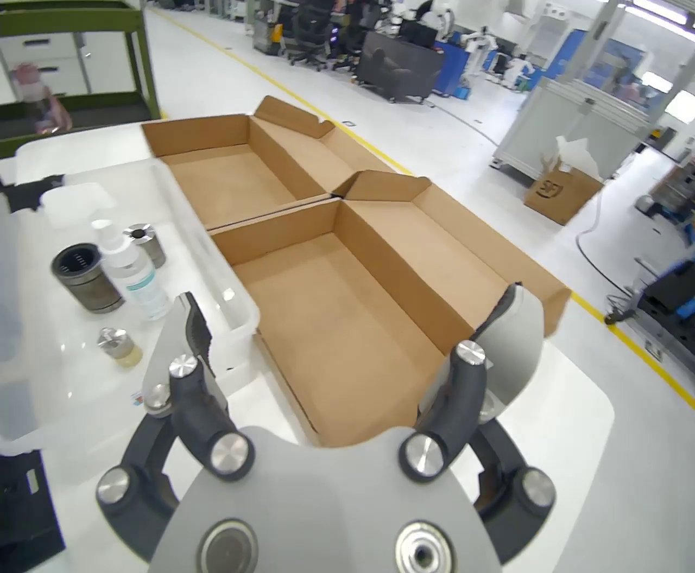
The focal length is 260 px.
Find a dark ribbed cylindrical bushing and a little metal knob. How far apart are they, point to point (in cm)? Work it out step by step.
Dark ribbed cylindrical bushing: pixel (87, 276), depth ≈ 25.9 cm
Little metal knob: pixel (119, 342), depth ≈ 24.7 cm
Difference across the image ≈ 7.9 cm
Depth difference = 25.9 − 24.7 = 1.2 cm
Distance = √(difference across the image² + depth difference²) = √(7.9² + 1.2²) = 8.0 cm
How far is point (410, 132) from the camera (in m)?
2.55
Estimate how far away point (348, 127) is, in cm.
228.5
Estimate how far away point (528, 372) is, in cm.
8.1
